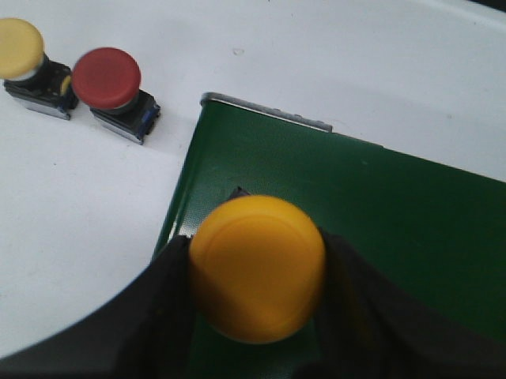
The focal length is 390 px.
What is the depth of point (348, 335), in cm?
9.2
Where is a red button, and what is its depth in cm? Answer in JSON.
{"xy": [106, 76], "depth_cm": 22.0}
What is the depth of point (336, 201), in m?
0.223
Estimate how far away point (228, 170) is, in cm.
22.1
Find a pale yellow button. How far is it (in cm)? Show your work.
Position in the image: (20, 46)
Opposite edges: (22, 19), (22, 79)
Size in the image = 79 - 19 = 60 px
Real size ≈ 3.4 cm
Depth = focal length × real size / size in the image = 390 × 3.4 / 60 = 22.1 cm
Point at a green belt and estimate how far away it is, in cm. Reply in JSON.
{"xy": [379, 206], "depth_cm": 22.4}
